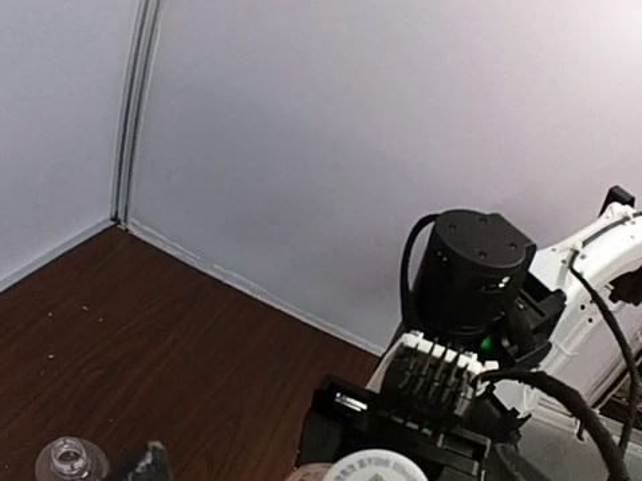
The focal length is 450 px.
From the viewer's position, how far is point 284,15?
2.107ft

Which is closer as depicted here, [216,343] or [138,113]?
[216,343]

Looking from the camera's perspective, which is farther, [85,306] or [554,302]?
[85,306]

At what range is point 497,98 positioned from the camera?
0.590 m

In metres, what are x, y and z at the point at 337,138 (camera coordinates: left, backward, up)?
(-0.025, -0.694, 0.159)

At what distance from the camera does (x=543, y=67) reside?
550 millimetres

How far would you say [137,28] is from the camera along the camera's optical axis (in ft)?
2.294

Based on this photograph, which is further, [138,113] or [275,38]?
[138,113]

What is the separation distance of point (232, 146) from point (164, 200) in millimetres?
202

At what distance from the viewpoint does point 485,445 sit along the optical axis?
0.669ft

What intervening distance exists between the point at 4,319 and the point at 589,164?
2.942 ft

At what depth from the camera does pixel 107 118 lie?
29.29 inches

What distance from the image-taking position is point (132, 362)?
1.916ft

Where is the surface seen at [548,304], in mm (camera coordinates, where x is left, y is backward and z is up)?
(-175, -314, -50)

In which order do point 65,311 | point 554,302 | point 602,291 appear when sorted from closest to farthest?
1. point 554,302
2. point 602,291
3. point 65,311

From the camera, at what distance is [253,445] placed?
1.766 ft

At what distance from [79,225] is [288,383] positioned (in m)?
0.501

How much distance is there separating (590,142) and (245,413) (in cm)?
62.2

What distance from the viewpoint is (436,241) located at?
245mm

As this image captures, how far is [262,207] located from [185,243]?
20.2 centimetres

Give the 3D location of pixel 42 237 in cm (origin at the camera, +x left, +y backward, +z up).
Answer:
(49.0, -68.9, 0.4)

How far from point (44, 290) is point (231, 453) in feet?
1.314

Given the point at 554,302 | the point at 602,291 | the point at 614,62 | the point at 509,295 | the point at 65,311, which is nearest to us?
the point at 509,295
